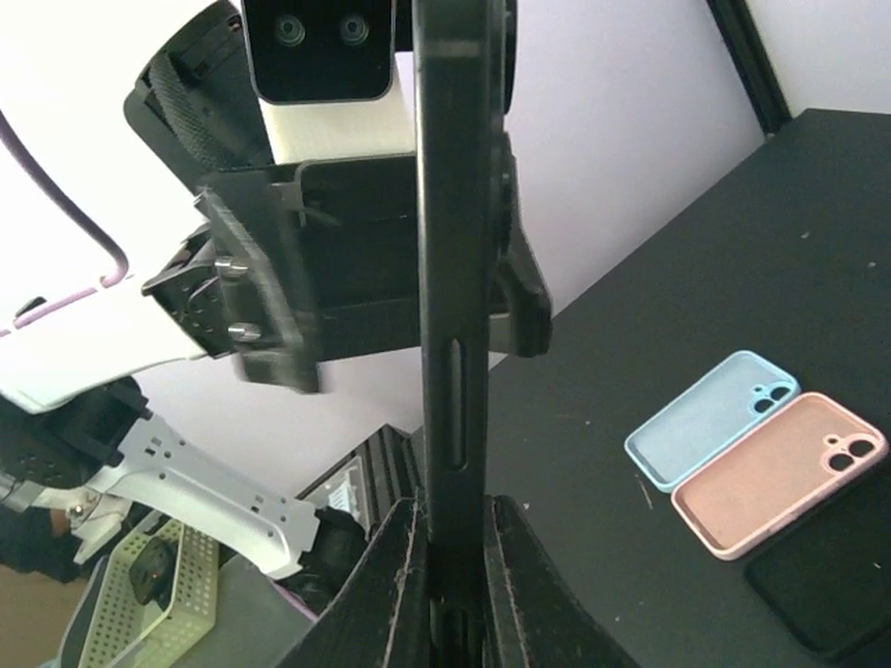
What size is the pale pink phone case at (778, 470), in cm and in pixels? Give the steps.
True span ~ 15.3 cm
Opposite edges: (693, 531), (856, 416)
Span in pixels = sqrt((856 - 693)**2 + (531 - 416)**2) = 199 px
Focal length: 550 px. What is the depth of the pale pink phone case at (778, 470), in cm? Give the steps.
Depth = focal length * true span / span in pixels = 550 * 15.3 / 199 = 42.3 cm
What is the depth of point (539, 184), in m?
0.763
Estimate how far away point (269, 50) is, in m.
0.156
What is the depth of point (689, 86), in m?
0.743
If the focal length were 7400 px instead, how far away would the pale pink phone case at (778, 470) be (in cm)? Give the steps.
Depth = focal length * true span / span in pixels = 7400 * 15.3 / 199 = 568.9 cm
